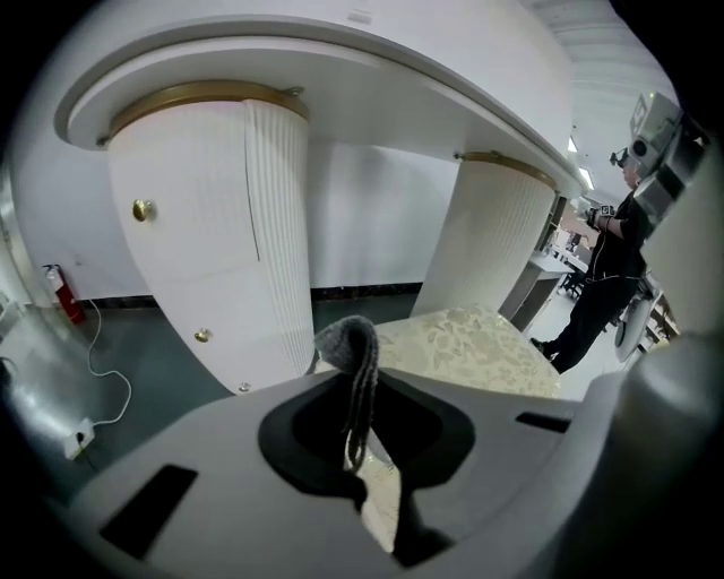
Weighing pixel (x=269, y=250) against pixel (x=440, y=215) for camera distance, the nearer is pixel (x=269, y=250).
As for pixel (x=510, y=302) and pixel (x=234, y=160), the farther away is pixel (x=510, y=302).
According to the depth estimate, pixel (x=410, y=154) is 57.6 cm from the camera.
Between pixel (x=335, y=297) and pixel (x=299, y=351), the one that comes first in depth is pixel (x=299, y=351).
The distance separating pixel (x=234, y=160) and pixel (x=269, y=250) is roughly 14.2 cm.
